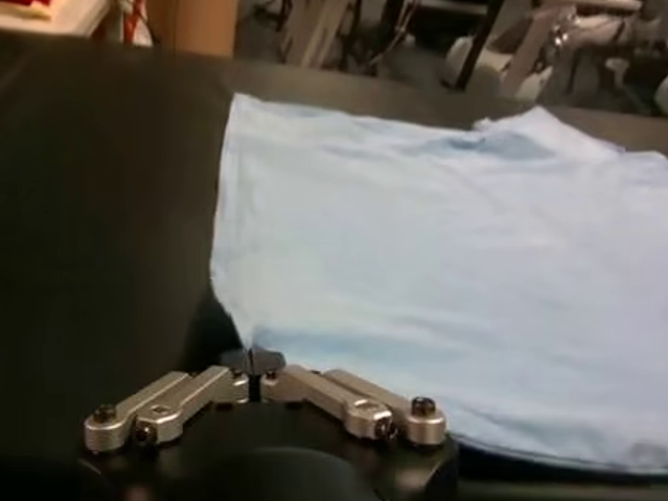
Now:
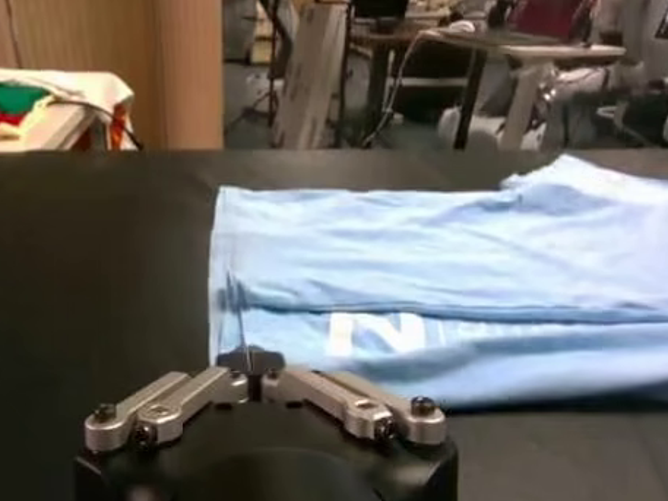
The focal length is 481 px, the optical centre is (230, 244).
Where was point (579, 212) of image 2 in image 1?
[529, 160]
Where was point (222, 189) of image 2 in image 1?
[237, 94]
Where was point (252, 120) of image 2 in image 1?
[261, 21]
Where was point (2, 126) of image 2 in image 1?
[34, 4]
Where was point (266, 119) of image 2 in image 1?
[276, 22]
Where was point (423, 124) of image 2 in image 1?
[433, 50]
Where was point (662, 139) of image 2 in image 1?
[654, 102]
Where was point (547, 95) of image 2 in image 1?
[558, 39]
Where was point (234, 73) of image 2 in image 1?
out of view
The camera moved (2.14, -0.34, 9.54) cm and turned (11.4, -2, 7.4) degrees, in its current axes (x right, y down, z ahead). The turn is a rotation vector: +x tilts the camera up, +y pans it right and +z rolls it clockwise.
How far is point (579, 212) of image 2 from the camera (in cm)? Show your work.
Match in image 1: (529, 160)
Lens distortion: small
Corrected for the turn = (529, 160) rotated by (-11.4, 2, -7.4) degrees = (538, 217)
Shift in x = 538 - 579 = -41 px
Pixels from centre = 538 - 230 = 308 px
Depth = (focal length · move right - pixels from centre · move ahead) / shift = (481 · 2.14 - 308 · 9.54) / (-41) = (1029.34 - 2938.32) / (-41) = -1908.98 / (-41) = 46.6 cm
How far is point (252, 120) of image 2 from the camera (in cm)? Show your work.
Match in image 1: (261, 21)
Lens distortion: small
Corrected for the turn = (261, 21) rotated by (-11.4, 2, -7.4) degrees = (254, 125)
Shift in y = 125 - 120 = 5 px, too small to triangulate
Estimated depth ≈ 375.8 cm
